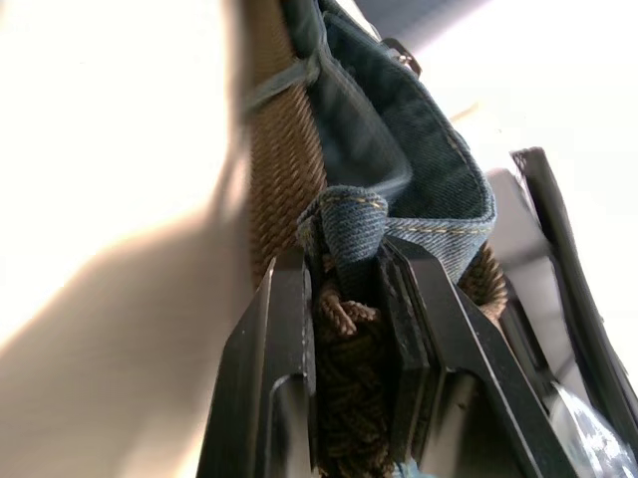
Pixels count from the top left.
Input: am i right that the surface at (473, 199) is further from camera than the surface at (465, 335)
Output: yes
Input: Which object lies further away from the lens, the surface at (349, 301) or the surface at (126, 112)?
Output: the surface at (126, 112)
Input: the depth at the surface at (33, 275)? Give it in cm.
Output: 9.0 centimetres
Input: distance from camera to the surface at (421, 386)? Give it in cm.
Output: 6.0 centimetres
